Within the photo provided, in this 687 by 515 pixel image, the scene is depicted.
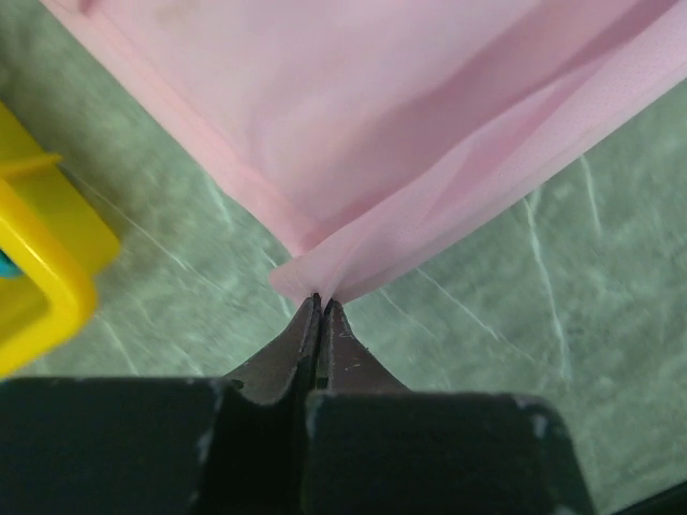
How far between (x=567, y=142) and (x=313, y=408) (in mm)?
191

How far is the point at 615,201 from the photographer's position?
19.7 cm

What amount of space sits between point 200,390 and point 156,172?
7.40 inches

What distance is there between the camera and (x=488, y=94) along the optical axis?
17.7 cm

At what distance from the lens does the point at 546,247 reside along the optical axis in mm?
207

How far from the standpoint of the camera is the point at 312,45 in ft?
0.566

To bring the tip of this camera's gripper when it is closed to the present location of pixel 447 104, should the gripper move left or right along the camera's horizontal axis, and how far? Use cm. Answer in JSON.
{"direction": "right", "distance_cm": 5.1}

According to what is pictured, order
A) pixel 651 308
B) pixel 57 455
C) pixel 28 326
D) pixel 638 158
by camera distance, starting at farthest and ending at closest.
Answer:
1. pixel 651 308
2. pixel 638 158
3. pixel 28 326
4. pixel 57 455

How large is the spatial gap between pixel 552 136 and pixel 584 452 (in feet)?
0.656

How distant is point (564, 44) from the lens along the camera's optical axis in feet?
0.554

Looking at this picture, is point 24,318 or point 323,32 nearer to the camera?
point 323,32

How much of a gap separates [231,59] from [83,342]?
6.95 inches

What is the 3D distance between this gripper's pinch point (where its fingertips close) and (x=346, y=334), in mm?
42

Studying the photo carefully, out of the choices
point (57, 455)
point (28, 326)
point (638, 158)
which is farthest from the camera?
point (638, 158)

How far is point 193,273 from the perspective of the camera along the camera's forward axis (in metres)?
0.218

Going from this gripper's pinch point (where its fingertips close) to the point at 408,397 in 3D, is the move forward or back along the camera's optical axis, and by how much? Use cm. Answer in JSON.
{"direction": "back", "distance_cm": 11.6}

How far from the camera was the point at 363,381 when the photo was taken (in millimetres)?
78

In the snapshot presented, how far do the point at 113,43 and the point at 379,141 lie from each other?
0.395 feet

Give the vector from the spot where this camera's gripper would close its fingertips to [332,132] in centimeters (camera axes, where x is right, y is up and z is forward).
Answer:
(0.2, 7.4, 3.7)

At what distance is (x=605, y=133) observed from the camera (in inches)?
7.25

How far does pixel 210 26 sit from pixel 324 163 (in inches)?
2.86

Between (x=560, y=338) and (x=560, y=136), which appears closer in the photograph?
(x=560, y=136)

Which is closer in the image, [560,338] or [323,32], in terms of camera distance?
[323,32]

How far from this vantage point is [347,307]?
0.224m

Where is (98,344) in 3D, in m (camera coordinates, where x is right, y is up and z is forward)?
(-0.139, -0.048, 0.237)

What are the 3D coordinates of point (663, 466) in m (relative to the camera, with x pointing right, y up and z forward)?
(0.203, -0.130, 0.262)

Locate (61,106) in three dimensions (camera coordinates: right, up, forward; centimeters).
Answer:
(-12.6, 6.9, 18.7)
